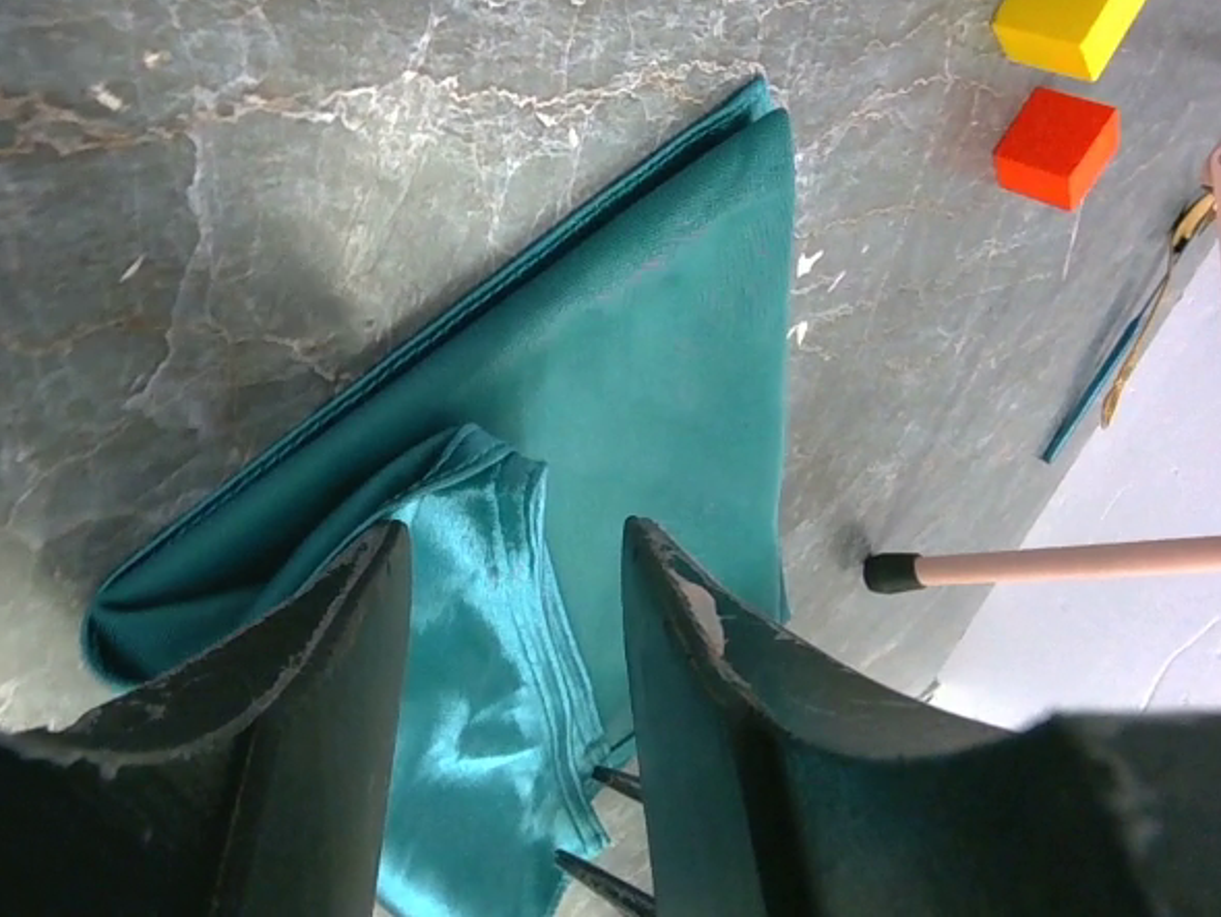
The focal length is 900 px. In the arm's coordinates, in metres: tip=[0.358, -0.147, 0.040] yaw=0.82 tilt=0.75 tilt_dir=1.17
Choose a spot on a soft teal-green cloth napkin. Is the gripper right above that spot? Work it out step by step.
Soft teal-green cloth napkin: at (603, 357)
Going straight down, the gripper lands at: (419, 461)
Error right in the picture ≈ 0.048 m
Error up in the picture ≈ 0.001 m
Picture right, in the arm's axes = (cos(yaw), sin(yaw)) = (cos(0.82), sin(0.82)) = (0.682, 0.731)
Picture up, in the arm's axes = (-sin(yaw), cos(yaw)) = (-0.731, 0.682)
Move = error right × picture right + error up × picture up = 0.048 × (0.682, 0.731) + 0.001 × (-0.731, 0.682) = (0.032, 0.036) m
Goal = tip + move = (0.358, -0.147) + (0.032, 0.036) = (0.390, -0.111) m
Length of the move = √(0.032² + 0.036²) = 0.048 m
Lined up (within 0.02 m)? 0.048 ≥ 0.02, so no
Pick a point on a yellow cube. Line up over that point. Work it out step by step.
Yellow cube: at (1073, 5)
Going straight down, the gripper lands at: (419, 461)
Error right in the picture ≈ 0.199 m
Error up in the picture ≈ 0.053 m
Picture right, in the arm's axes = (cos(yaw), sin(yaw)) = (cos(0.82), sin(0.82)) = (0.682, 0.731)
Picture up, in the arm's axes = (-sin(yaw), cos(yaw)) = (-0.731, 0.682)
Move = error right × picture right + error up × picture up = 0.199 × (0.682, 0.731) + 0.053 × (-0.731, 0.682) = (0.097, 0.182) m
Goal = tip + move = (0.358, -0.147) + (0.097, 0.182) = (0.455, 0.035) m
Length of the move = √(0.097² + 0.182²) = 0.206 m
Lined up before the move (within 0.02 m)? 0.206 ≥ 0.02, so no
